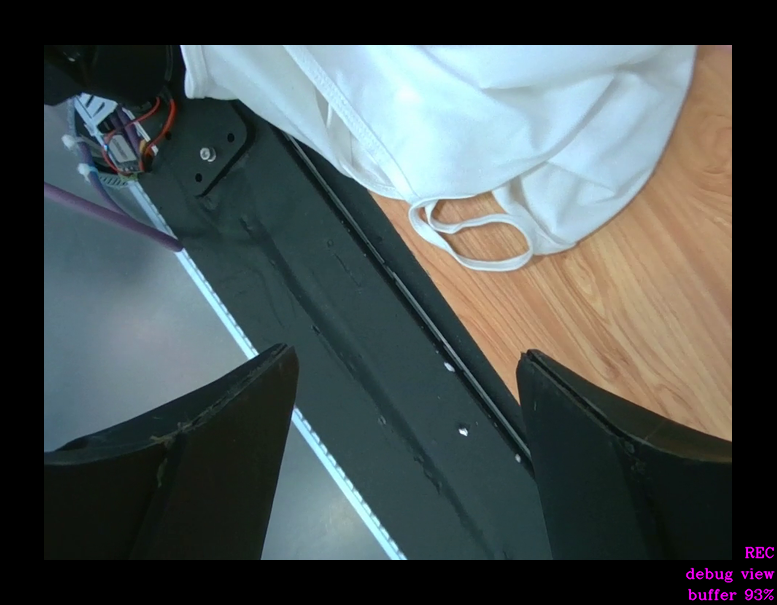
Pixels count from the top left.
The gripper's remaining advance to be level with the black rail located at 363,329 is 110 millimetres.
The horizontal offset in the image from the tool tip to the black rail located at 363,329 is 30 millimetres to the left.
